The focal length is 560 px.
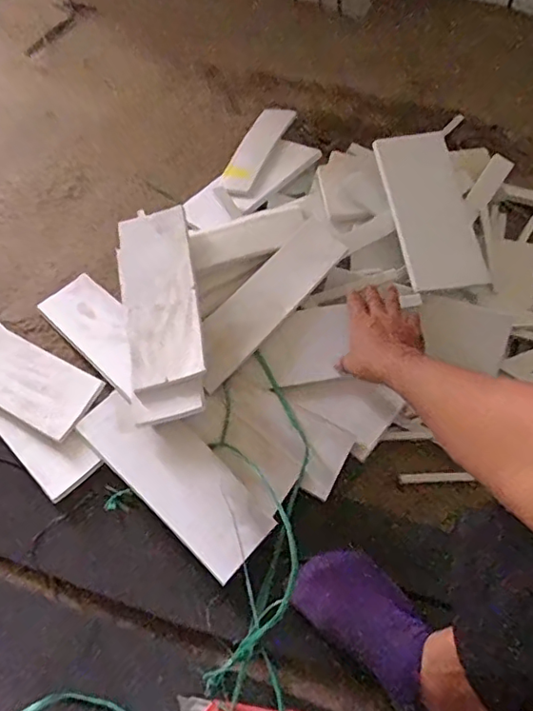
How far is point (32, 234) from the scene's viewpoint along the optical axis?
0.993m

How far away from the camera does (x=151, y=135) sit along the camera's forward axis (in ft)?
3.491

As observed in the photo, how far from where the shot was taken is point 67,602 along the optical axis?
0.673 m

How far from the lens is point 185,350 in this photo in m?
0.749

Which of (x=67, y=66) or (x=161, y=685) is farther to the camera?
(x=67, y=66)

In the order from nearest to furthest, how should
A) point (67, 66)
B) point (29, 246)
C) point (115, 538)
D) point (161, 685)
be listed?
point (161, 685), point (115, 538), point (29, 246), point (67, 66)

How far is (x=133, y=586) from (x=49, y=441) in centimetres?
21.8

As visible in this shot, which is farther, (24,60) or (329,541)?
(24,60)

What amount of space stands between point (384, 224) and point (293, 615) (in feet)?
1.809

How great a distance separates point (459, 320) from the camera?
80.3 centimetres

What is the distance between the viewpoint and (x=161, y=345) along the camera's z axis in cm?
76.1

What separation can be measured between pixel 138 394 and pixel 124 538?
181mm

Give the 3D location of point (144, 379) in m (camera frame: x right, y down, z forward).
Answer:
(-0.162, 0.031, 0.738)

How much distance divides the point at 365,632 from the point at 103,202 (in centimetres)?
81.4

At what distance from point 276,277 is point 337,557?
0.390 m

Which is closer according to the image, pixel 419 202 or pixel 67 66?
pixel 419 202

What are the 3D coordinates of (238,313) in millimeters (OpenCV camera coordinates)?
(-42, -62, 827)

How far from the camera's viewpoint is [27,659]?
2.102 feet

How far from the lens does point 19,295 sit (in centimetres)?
89.8

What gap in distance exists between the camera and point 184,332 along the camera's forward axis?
764mm

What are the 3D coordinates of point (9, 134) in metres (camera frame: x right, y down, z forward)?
(-0.523, -0.450, 1.109)

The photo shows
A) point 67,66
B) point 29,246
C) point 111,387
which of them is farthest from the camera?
point 67,66

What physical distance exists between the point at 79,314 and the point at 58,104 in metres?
0.569
